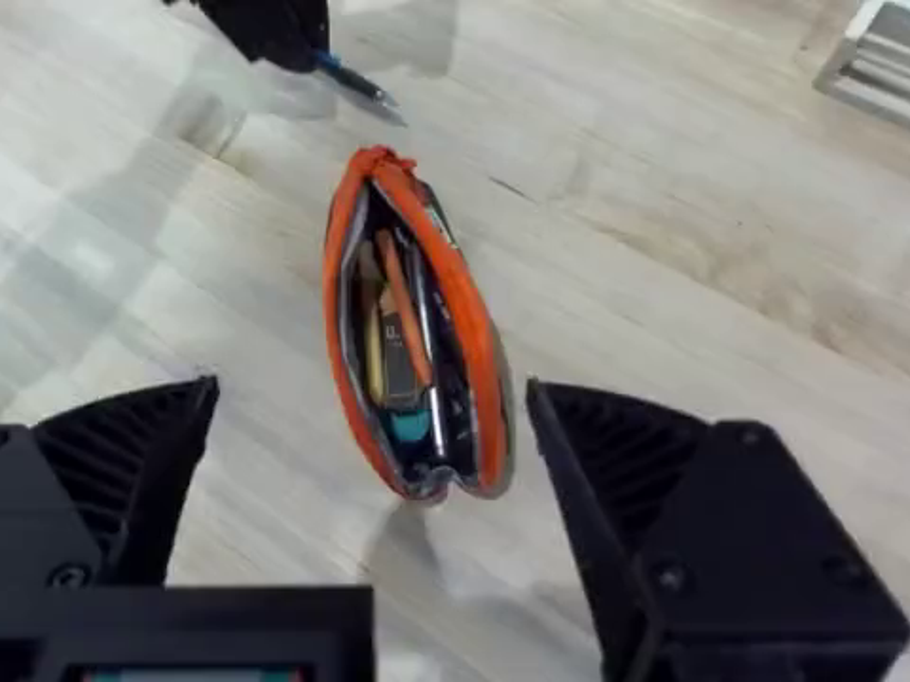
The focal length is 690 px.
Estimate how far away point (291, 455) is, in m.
0.47
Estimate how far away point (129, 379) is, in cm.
50.7
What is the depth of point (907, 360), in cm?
42.0
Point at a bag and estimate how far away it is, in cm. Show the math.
Position in the image: (414, 340)
Opposite edges: (355, 154), (453, 480)
Apparent size = sqrt((453 - 355)**2 + (480 - 154)**2) = 340 px
Real size ~ 20.8 cm
Distance from the camera = focal length * real size / apparent size = 690 * 20.8 / 340 = 42.2 cm
